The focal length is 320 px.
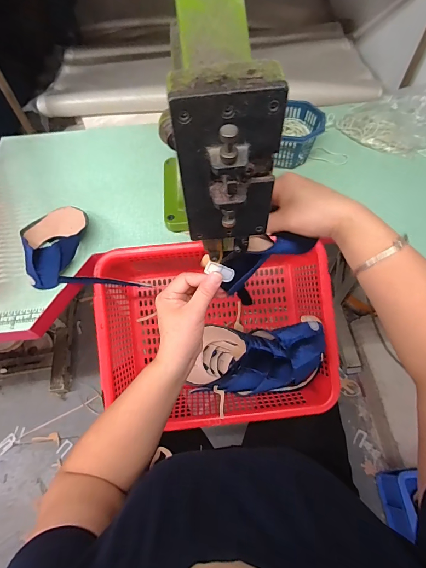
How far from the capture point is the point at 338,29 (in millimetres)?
1585

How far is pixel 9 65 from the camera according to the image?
5.284 ft

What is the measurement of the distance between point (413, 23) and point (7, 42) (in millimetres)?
1763

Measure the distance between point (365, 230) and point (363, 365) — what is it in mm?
940

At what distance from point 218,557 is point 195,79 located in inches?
13.22

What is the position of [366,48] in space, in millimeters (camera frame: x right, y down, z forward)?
(728, -1115, 1524)

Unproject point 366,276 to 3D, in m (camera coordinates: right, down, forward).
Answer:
(0.163, -0.008, 0.343)

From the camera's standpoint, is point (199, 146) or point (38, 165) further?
point (38, 165)

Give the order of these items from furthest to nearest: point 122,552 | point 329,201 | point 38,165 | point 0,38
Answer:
1. point 0,38
2. point 38,165
3. point 329,201
4. point 122,552

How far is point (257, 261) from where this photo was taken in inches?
14.98

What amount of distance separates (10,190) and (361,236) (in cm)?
68.2

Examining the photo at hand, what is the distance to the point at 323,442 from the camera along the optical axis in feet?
2.030

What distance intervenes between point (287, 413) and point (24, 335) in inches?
18.40

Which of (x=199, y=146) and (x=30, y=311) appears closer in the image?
(x=199, y=146)

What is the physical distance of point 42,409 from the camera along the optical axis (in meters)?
1.154

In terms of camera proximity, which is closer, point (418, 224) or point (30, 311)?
point (30, 311)

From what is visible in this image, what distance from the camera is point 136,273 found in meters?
0.682

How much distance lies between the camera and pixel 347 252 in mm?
343

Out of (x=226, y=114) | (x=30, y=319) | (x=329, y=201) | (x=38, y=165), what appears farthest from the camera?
(x=38, y=165)

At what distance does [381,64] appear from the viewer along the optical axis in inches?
55.86

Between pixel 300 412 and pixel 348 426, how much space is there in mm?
652

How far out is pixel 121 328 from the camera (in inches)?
26.10

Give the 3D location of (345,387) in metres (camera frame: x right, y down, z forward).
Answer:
(0.477, 0.373, 1.154)
